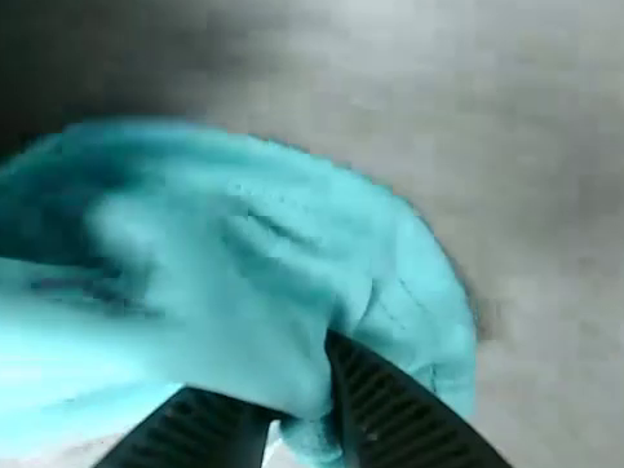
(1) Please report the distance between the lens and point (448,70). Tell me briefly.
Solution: The camera is separated from point (448,70) by 10.9 centimetres.
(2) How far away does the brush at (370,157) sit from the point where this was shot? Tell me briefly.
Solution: I don't see the brush anywhere in the frame.
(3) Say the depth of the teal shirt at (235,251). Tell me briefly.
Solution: The range from the camera to the teal shirt at (235,251) is 11.8 centimetres.
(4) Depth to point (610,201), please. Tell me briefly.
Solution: Point (610,201) appears at a camera distance of 12.1 centimetres.
